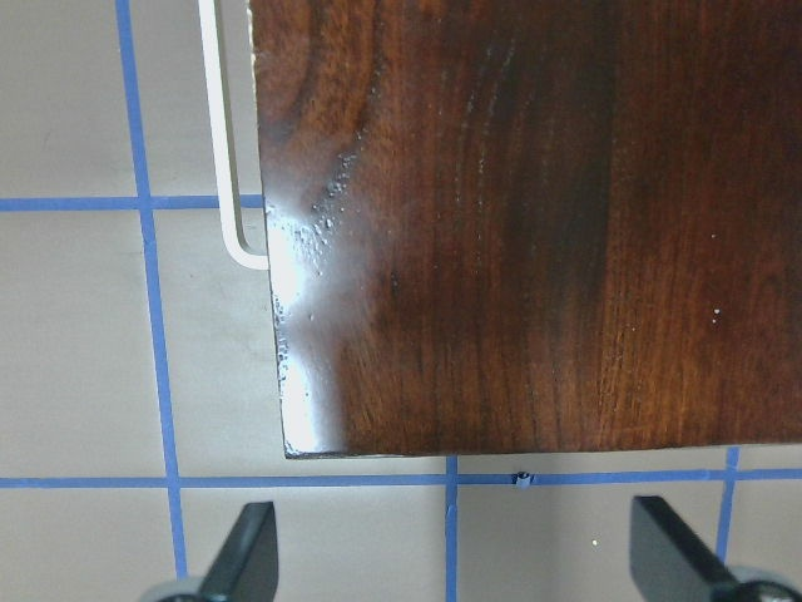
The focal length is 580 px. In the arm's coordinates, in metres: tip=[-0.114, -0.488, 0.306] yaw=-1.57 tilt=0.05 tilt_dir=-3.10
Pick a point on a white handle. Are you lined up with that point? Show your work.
White handle: pixel (234, 241)
Going straight down, the gripper lands at: (433, 393)
Offset right in the picture ≈ -0.097 m
Offset up in the picture ≈ 0.068 m
Picture right, in the arm's axes = (cos(yaw), sin(yaw)) = (cos(-1.57), sin(-1.57)) = (0.001, -1.000)
Picture up, in the arm's axes = (-sin(yaw), cos(yaw)) = (1.000, 0.001)
Move = offset right × picture right + offset up × picture up = -0.097 × (0.001, -1.000) + 0.068 × (1.000, 0.001) = (0.068, 0.097) m
Goal = tip + move = (-0.114, -0.488) + (0.068, 0.097) = (-0.046, -0.391) m
Distance to move = √(0.068² + 0.097²) = 0.118 m
Lined up (within 0.02 m)? 0.118 ≥ 0.02, so no
